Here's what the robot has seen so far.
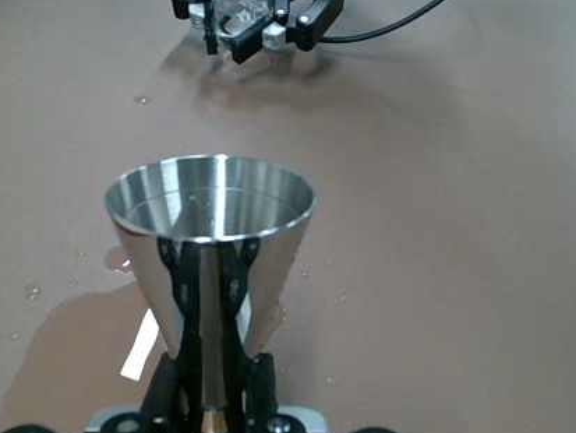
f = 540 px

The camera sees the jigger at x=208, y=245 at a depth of 0.11m.
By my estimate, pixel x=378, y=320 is 0.27m from the camera.
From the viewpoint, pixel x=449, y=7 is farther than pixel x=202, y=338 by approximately 0.53m.
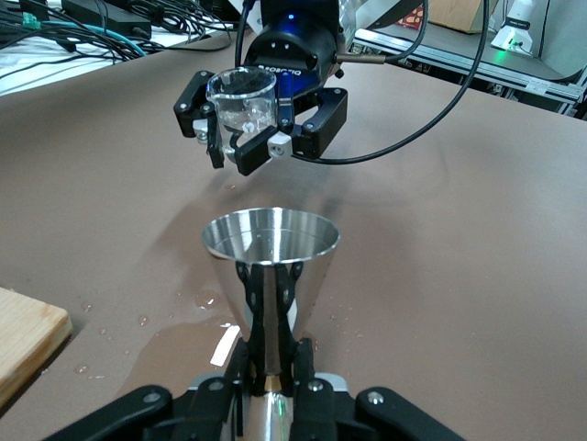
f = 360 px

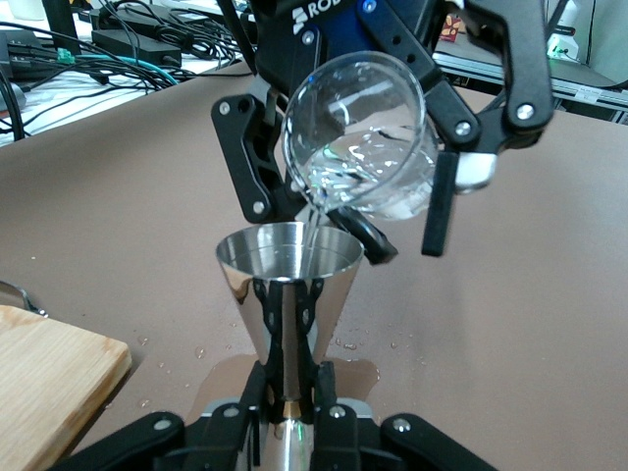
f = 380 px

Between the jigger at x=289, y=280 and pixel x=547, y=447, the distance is 0.22m.
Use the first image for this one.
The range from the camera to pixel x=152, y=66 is 0.41m.
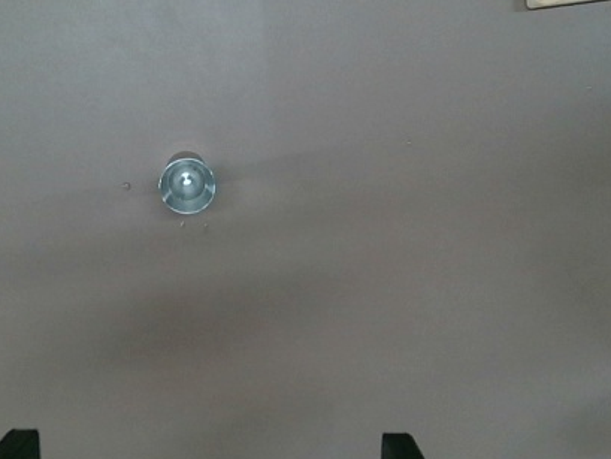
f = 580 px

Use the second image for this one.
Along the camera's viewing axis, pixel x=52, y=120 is 0.41m out.
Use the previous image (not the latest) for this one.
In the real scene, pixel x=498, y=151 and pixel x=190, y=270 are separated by 0.24m, point to point.
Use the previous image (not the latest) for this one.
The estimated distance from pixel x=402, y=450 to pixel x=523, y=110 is 0.12m.
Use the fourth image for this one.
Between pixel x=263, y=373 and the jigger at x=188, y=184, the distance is 0.23m.
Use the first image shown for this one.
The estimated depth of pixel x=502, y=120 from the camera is 0.46m.
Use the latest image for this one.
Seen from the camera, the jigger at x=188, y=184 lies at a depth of 0.59m.
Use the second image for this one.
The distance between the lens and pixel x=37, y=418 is 0.18m.
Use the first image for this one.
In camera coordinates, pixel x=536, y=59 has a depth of 0.59m.
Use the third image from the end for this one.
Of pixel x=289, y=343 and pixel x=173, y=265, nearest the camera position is pixel x=289, y=343.
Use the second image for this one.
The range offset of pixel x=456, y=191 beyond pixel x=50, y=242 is 0.20m.
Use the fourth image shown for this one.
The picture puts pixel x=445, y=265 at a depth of 0.68m.
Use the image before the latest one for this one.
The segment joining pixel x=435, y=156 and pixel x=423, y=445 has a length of 0.10m.
